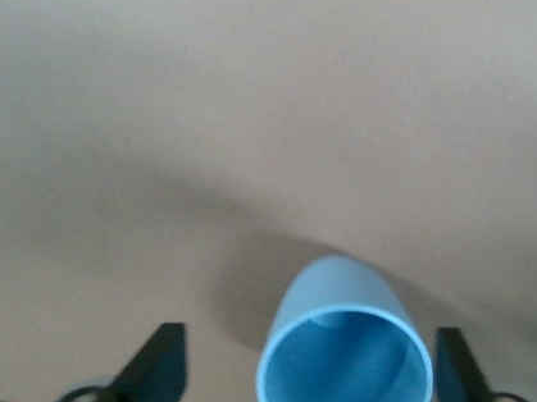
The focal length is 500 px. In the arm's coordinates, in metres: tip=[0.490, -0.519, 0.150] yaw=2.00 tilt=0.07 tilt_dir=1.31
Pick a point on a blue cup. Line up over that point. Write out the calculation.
Blue cup: pixel (345, 365)
Spot straight below the gripper: (312, 301)
Offset right in the image ≈ 0.017 m
Offset up in the image ≈ -0.068 m
Image right, in the arm's axes = (cos(yaw), sin(yaw)) = (cos(2.00), sin(2.00)) = (-0.416, 0.909)
Image up, in the arm's axes = (-sin(yaw), cos(yaw)) = (-0.909, -0.416)
Move = offset right × image right + offset up × image up = 0.017 × (-0.416, 0.909) + (-0.068) × (-0.909, -0.416) = (0.055, 0.044) m
Target = tip + move = (0.490, -0.519) + (0.055, 0.044) = (0.545, -0.475) m
Length of the move = √(0.055² + 0.044²) = 0.070 m
Lined up before the move (within 0.02 m)? 0.070 ≥ 0.02, so no
